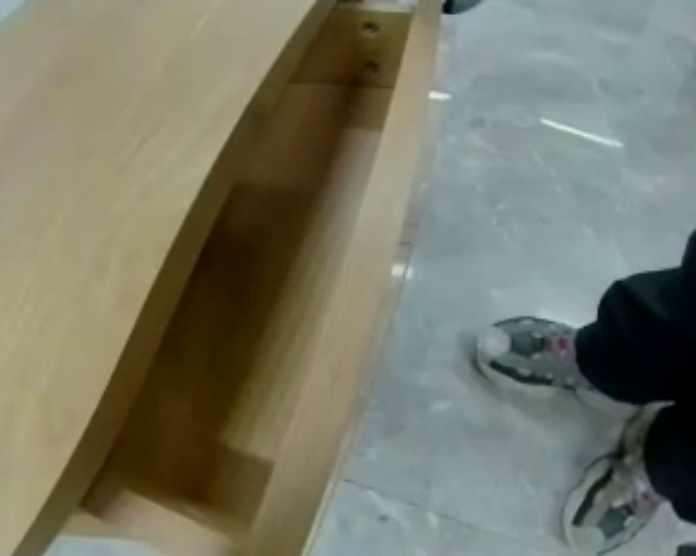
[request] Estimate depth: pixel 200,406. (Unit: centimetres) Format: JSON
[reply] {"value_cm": 14.9}
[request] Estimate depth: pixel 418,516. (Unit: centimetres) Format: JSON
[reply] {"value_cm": 42.5}
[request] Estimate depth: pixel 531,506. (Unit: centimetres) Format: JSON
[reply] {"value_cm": 43.7}
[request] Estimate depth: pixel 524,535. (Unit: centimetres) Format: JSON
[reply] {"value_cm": 41.6}
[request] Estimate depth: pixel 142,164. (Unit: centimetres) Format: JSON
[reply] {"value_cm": 11.9}
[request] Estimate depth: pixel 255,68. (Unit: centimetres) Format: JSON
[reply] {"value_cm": 14.5}
